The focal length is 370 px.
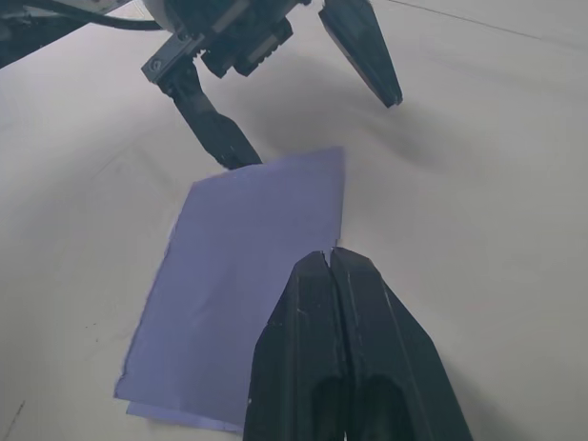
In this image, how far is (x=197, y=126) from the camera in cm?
17.8

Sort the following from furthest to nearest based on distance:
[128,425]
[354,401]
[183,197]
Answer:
[183,197] → [128,425] → [354,401]

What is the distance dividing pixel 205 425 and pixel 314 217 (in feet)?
0.30

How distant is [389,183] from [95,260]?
16.4 cm

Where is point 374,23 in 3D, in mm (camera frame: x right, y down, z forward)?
(35, -85, 160)

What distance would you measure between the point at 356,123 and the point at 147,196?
133mm

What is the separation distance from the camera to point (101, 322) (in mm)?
178

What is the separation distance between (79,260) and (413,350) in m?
0.21

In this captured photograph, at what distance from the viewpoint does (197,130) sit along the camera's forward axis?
0.586 ft

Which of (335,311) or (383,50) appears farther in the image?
(383,50)

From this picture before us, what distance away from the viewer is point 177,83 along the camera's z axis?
6.81 inches

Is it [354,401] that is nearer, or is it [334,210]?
[354,401]

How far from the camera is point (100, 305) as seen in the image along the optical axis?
18.5 centimetres

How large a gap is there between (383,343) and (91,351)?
0.16m

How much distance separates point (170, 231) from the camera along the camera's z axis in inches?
7.86

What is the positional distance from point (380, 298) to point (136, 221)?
18.3cm

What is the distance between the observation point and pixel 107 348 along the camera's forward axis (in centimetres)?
16.7

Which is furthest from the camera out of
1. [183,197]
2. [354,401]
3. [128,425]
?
[183,197]

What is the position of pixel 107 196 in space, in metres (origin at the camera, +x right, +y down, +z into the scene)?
(-0.122, -0.016, 0.243)

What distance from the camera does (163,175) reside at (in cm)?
23.6

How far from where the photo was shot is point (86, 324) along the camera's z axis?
0.592 ft

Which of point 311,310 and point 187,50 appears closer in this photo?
point 311,310

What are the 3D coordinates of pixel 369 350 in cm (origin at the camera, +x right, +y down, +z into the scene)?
(1.2, 2.1, 6.0)
